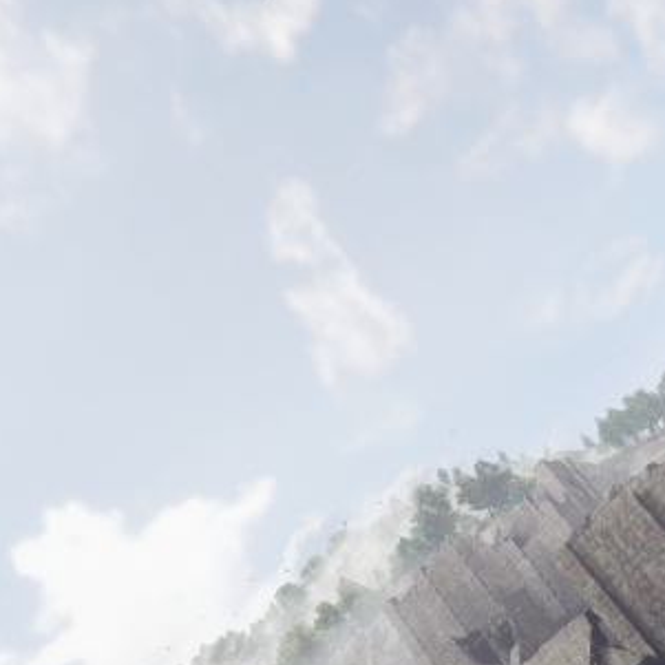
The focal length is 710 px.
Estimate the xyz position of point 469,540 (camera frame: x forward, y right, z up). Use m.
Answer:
(60.91, 12.36, -18.77)

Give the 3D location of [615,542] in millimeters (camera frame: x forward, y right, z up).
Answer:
(29650, 12745, -9552)

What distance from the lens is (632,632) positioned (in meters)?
29.2

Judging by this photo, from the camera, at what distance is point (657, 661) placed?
2841 cm

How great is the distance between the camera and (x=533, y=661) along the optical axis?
34364 mm

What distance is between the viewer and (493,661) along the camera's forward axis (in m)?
52.9

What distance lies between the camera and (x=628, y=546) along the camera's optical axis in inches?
1145

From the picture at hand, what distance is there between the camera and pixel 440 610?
61.8m

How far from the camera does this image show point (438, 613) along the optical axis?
61.9 metres

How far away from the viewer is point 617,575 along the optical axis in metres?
29.8

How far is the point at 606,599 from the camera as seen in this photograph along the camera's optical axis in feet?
98.9

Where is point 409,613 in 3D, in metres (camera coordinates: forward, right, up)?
(64.55, 7.43, -26.59)
